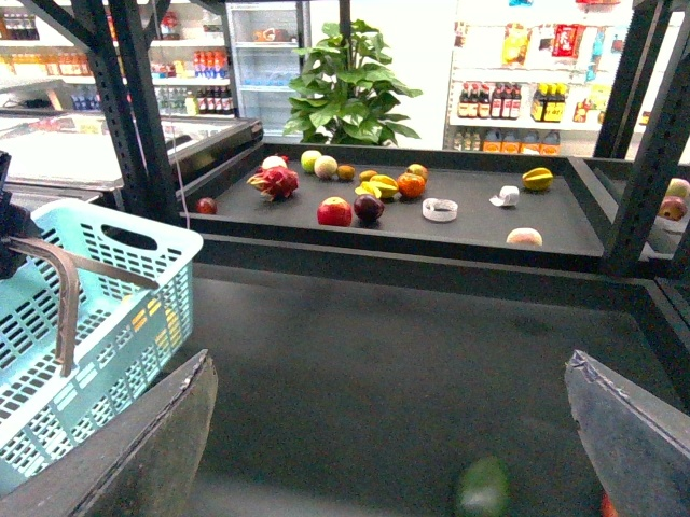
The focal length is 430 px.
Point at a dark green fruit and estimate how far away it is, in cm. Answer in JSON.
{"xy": [482, 488], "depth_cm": 47.7}
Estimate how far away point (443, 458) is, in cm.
56.3
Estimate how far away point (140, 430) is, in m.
0.072
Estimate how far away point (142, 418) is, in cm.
7.5
